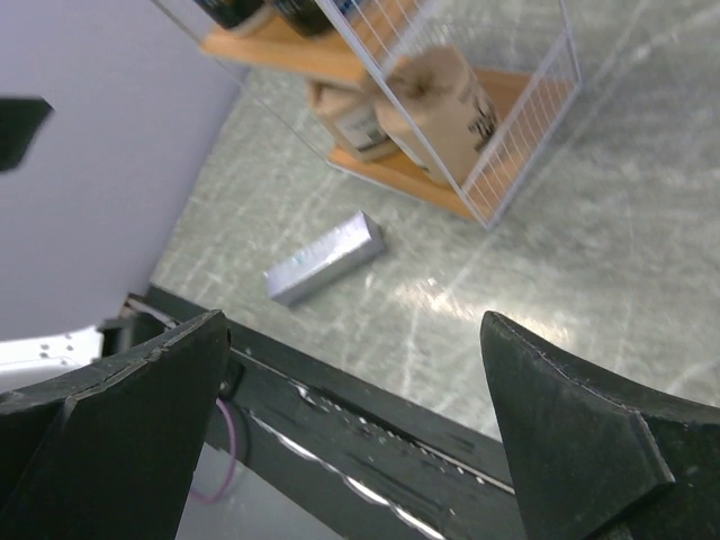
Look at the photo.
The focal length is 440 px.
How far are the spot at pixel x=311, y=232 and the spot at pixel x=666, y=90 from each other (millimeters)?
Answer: 457 millimeters
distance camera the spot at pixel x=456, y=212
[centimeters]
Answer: 51 centimeters
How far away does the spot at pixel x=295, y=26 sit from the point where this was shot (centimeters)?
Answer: 35 centimeters
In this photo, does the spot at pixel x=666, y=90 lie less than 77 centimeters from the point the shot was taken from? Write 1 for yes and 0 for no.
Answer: 1
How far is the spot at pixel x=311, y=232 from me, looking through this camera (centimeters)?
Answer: 65 centimeters
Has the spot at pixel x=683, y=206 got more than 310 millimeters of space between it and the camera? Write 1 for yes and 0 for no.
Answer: 1
